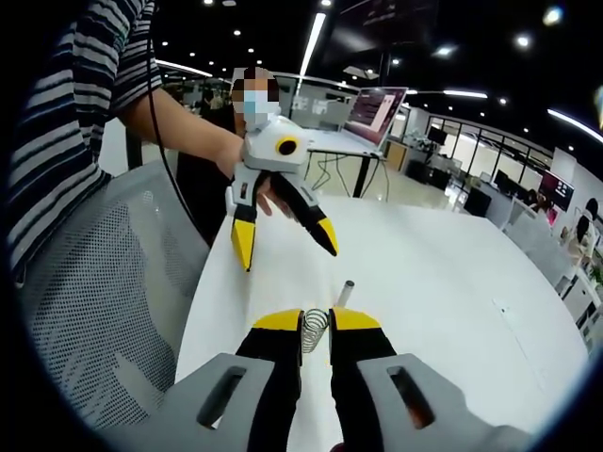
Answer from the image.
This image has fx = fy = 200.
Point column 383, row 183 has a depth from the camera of 3.80 m.
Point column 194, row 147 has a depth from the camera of 0.26 m.
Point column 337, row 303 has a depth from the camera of 0.25 m.
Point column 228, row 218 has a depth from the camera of 0.41 m.
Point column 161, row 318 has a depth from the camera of 0.18 m.
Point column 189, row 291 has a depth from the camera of 0.25 m.
